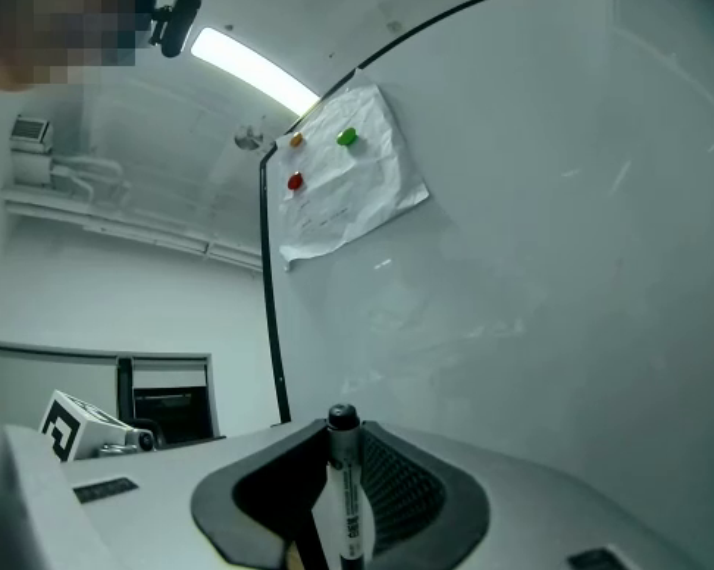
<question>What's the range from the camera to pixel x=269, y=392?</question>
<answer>The range from the camera to pixel x=269, y=392 is 210.1 cm.</answer>
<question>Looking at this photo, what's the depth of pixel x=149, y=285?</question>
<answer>Pixel x=149, y=285 sits 164.8 cm from the camera.</answer>
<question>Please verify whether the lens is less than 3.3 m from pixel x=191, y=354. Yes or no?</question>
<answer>yes</answer>
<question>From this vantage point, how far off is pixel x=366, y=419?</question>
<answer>The distance between the lens and pixel x=366, y=419 is 17.8 cm.</answer>
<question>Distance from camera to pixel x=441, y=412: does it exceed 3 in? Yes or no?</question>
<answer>yes</answer>
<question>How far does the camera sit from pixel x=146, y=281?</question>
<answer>The camera sees pixel x=146, y=281 at a depth of 163.7 cm.</answer>
